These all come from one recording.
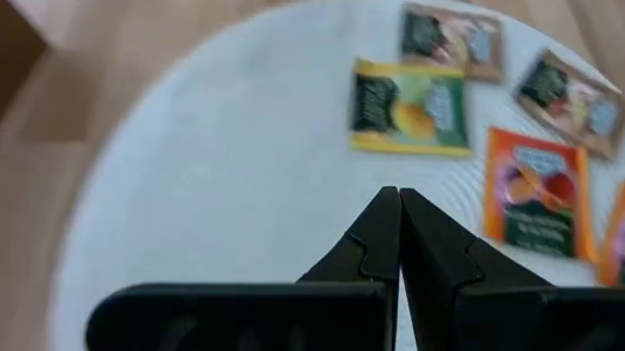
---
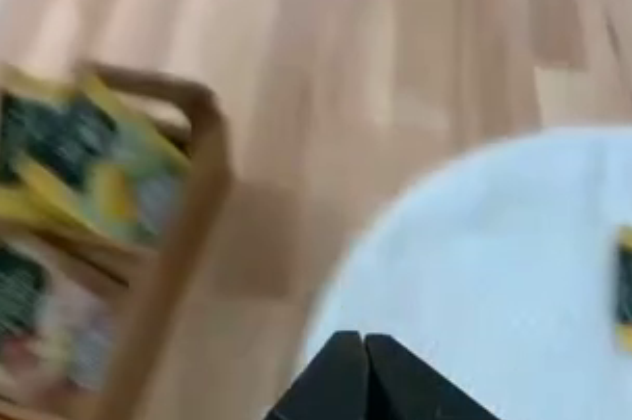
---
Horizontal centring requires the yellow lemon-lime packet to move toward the right.
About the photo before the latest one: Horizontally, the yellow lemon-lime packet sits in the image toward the right.
